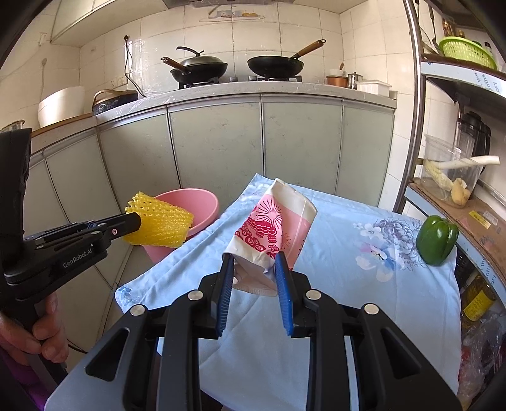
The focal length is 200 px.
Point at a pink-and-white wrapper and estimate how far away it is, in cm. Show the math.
Location: (278, 224)
Edges: (242, 225), (297, 257)
Apparent size = √((297 - 242)² + (257 - 225)²) = 64 px
Actual size ≈ 4.8 cm
Depth = focal length · actual size / apparent size = 200 · 4.8 / 64 = 15.0 cm
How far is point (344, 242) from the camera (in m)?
0.328
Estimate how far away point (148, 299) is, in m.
0.231
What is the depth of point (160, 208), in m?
0.195
